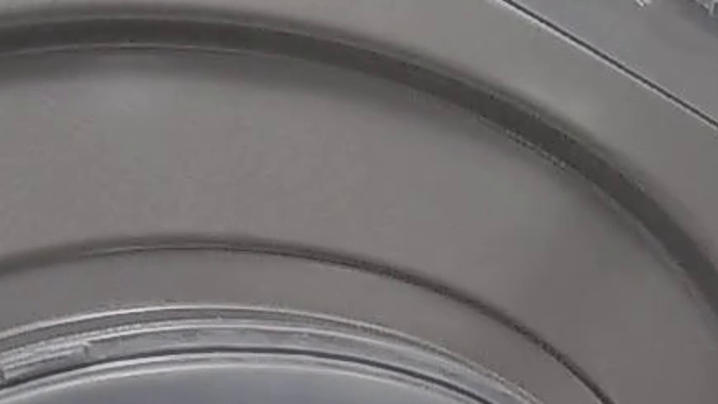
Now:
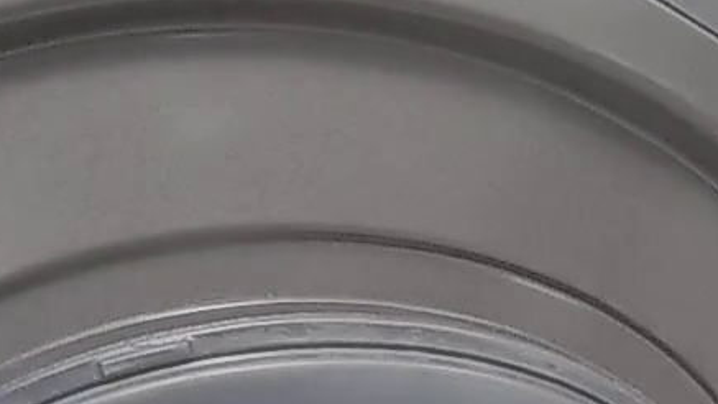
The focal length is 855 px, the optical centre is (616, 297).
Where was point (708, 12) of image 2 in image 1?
[588, 29]
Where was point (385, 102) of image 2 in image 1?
[272, 118]
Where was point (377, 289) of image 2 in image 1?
[266, 296]
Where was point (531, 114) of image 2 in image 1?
[414, 128]
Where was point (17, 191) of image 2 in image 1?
out of view
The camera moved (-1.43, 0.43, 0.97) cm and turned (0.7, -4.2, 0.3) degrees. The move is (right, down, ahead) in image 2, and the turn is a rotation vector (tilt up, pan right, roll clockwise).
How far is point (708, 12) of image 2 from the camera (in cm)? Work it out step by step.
Same point in image 1: (588, 29)
Lens distortion: too large to triangulate
Depth by eye: about 20.1 cm
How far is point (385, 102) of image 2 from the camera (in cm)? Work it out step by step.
Same point in image 1: (272, 118)
Lens distortion: too large to triangulate
Depth by eye: about 18.0 cm
